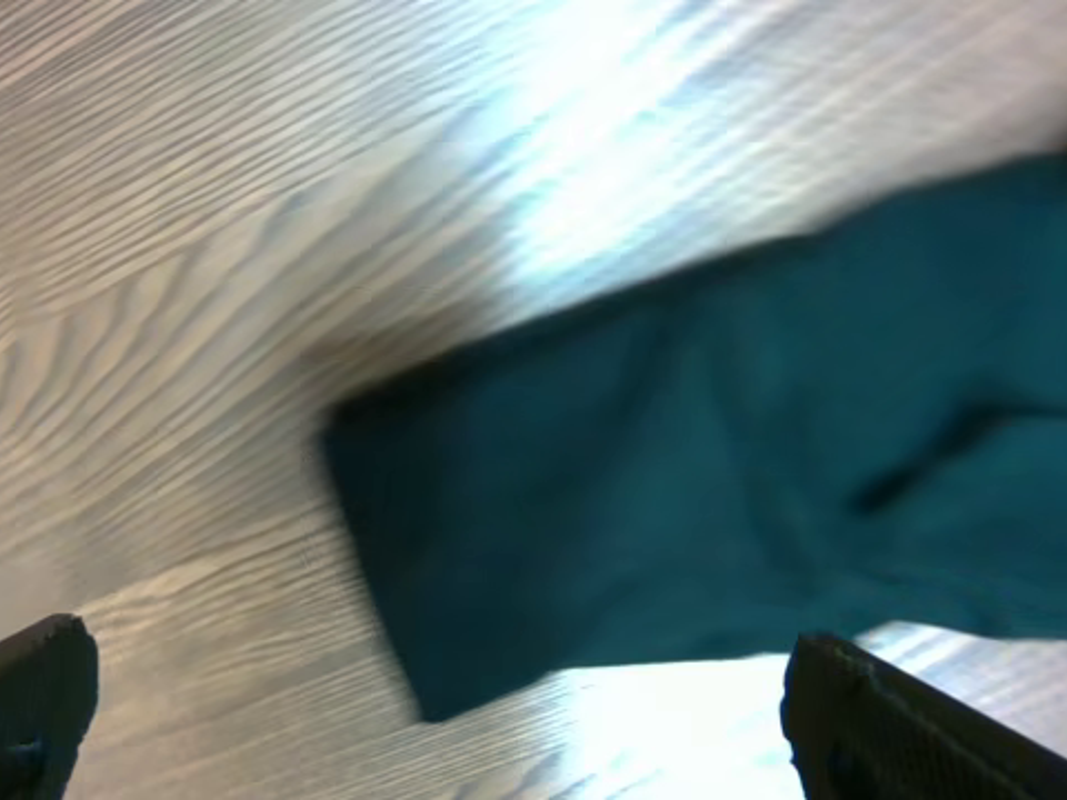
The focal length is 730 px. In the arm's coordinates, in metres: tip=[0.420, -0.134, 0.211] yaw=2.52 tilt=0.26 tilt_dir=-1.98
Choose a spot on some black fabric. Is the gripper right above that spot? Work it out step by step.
Black fabric: pixel (814, 441)
Going straight down, the gripper lands at: (470, 379)
Offset right in the image ≈ 0.145 m
Offset up in the image ≈ -0.023 m
Image right, in the arm's axes = (cos(yaw), sin(yaw)) = (cos(2.52), sin(2.52)) = (-0.813, 0.582)
Image up, in the arm's axes = (-sin(yaw), cos(yaw)) = (-0.582, -0.813)
Move = offset right × image right + offset up × image up = 0.145 × (-0.813, 0.582) + (-0.023) × (-0.582, -0.813) = (-0.104, 0.103) m
Goal = tip + move = (0.420, -0.134) + (-0.104, 0.103) = (0.316, -0.031) m
Distance to move = √((-0.104)² + 0.103²) = 0.146 m
Lined up (within 0.02 m)? 0.146 ≥ 0.02, so no
